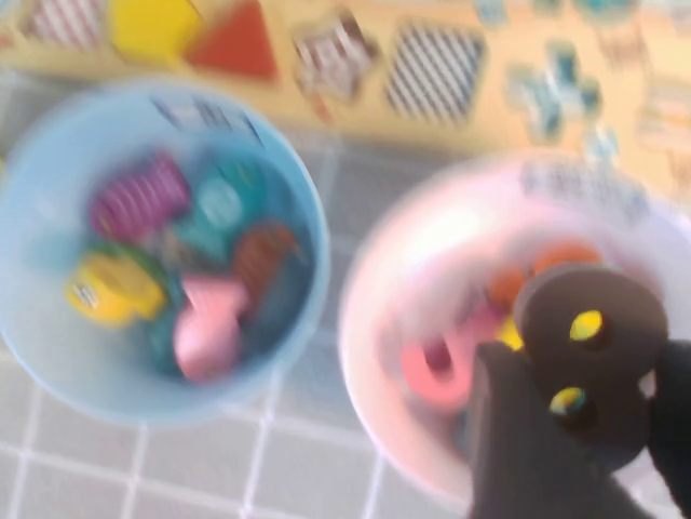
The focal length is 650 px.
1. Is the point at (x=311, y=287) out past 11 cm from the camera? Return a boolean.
true
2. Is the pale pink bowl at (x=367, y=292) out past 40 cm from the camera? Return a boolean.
false
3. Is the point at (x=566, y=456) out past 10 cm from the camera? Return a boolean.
false
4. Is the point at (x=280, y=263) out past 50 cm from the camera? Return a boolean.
false
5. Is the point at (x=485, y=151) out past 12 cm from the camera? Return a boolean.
true
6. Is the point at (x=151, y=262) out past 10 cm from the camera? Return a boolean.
true
